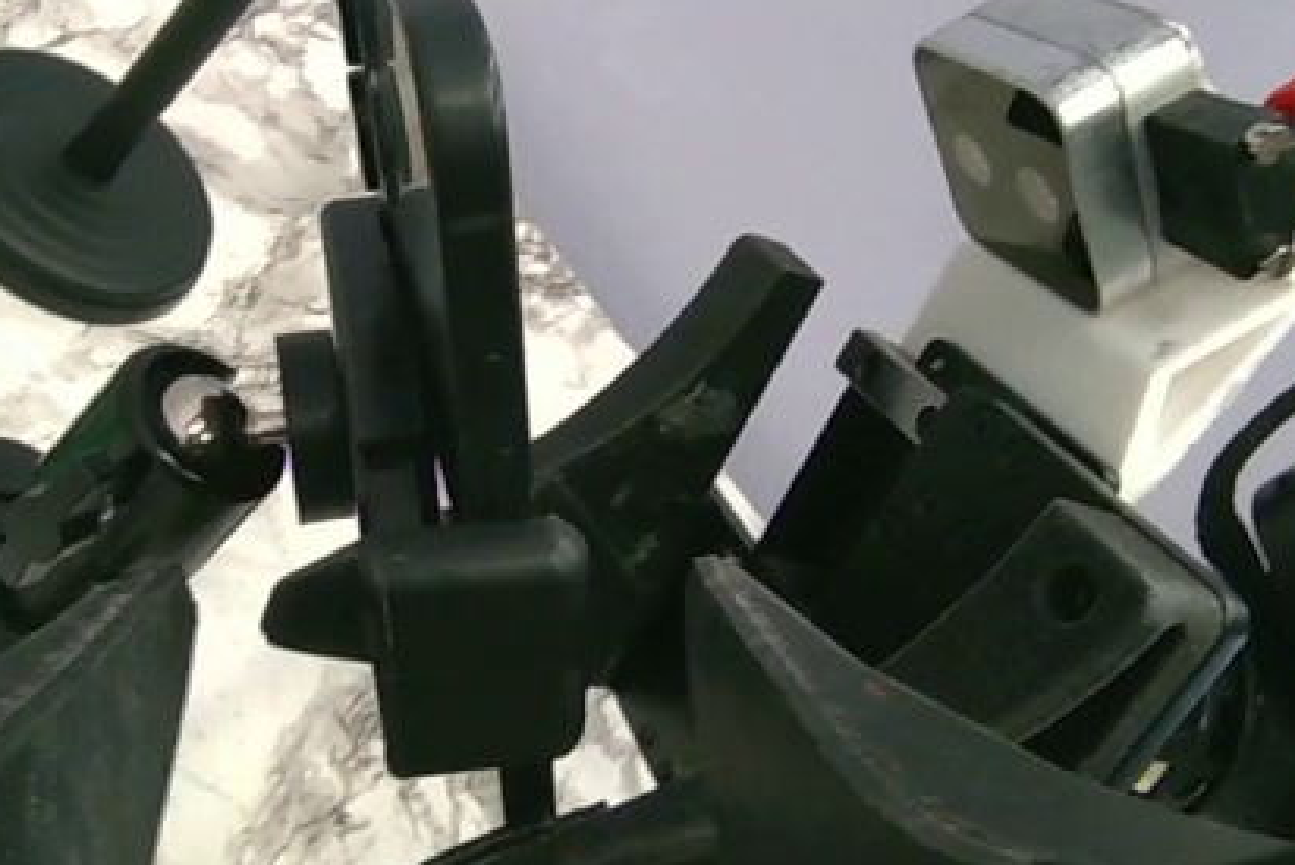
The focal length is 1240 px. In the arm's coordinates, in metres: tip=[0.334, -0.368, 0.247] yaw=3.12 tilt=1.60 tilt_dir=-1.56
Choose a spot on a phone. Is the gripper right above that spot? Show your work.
Phone: at (422, 168)
Where the gripper would land: (438, 589)
Error right in the picture ≈ -0.036 m
Error up in the picture ≈ 0.010 m
Picture right, in the arm's axes = (cos(yaw), sin(yaw)) = (cos(3.12), sin(3.12)) = (-1.000, 0.022)
Picture up, in the arm's axes = (-sin(yaw), cos(yaw)) = (-0.022, -1.000)
Move = error right × picture right + error up × picture up = -0.036 × (-1.000, 0.022) + 0.010 × (-0.022, -1.000) = (0.036, -0.011) m
New position = tip + move = (0.334, -0.368) + (0.036, -0.011) = (0.370, -0.379) m
Distance to move = √(0.036² + (-0.011)²) = 0.038 m
Lined up (within 0.02 m)? 0.038 ≥ 0.02, so no
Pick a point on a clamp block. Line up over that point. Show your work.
Clamp block: at (469, 608)
Where the gripper would land: (438, 589)
Error right in the picture ≈ -0.006 m (measured parallel to the ground, though from here the point appears right of the landing spot)
Error up in the picture ≈ -0.011 m
Picture right, in the arm's axes = (cos(yaw), sin(yaw)) = (cos(3.12), sin(3.12)) = (-1.000, 0.022)
Picture up, in the arm's axes = (-sin(yaw), cos(yaw)) = (-0.022, -1.000)
Move = error right × picture right + error up × picture up = -0.006 × (-1.000, 0.022) + (-0.011) × (-0.022, -1.000) = (0.006, 0.011) m
New position = tip + move = (0.334, -0.368) + (0.006, 0.011) = (0.340, -0.357) m
Distance to move = √(0.006² + 0.011²) = 0.013 m
Lined up before moving (within 0.02 m)? 0.013 < 0.02, so yes
